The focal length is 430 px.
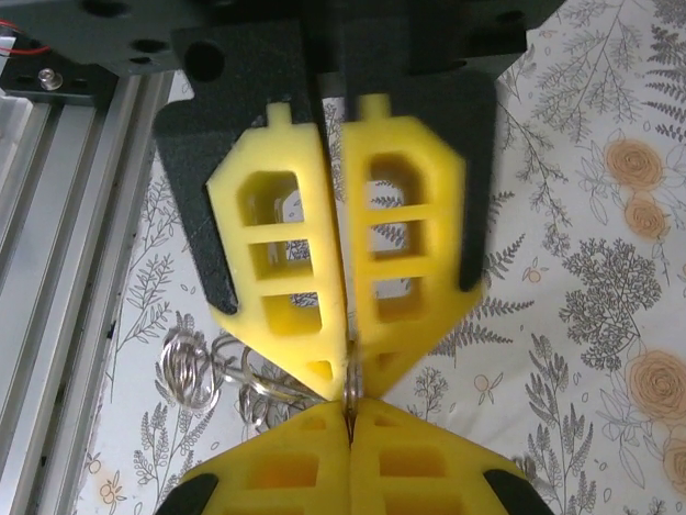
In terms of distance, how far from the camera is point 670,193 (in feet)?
0.93

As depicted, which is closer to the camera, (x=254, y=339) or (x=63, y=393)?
(x=254, y=339)

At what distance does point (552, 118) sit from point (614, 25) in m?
0.11

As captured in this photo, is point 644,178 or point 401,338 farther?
point 644,178

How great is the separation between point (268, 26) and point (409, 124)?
2.7 cm

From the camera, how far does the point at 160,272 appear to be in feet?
0.81

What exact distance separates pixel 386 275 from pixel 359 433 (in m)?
0.03

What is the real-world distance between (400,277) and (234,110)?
41mm

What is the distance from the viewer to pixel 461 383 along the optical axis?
0.23 meters

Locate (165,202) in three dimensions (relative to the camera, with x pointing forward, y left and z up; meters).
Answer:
(0.264, 0.110, 0.034)

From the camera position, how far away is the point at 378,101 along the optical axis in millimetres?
67

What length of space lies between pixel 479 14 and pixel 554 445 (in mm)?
221

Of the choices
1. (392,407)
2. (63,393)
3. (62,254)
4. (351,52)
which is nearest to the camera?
(351,52)

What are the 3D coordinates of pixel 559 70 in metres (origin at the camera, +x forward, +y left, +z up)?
(0.316, -0.161, 0.139)

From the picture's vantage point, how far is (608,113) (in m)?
0.30

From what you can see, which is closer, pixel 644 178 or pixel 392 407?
pixel 392 407

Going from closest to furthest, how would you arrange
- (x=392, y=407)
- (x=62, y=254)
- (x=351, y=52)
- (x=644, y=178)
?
(x=351, y=52), (x=392, y=407), (x=62, y=254), (x=644, y=178)

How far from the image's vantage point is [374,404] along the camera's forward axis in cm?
8.6

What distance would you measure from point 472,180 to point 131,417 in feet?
0.72

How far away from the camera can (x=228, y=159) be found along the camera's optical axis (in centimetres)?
7.0

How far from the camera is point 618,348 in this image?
0.802ft

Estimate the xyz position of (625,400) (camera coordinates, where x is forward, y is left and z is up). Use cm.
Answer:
(23.4, -15.6, -7.9)

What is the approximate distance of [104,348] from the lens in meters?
0.24
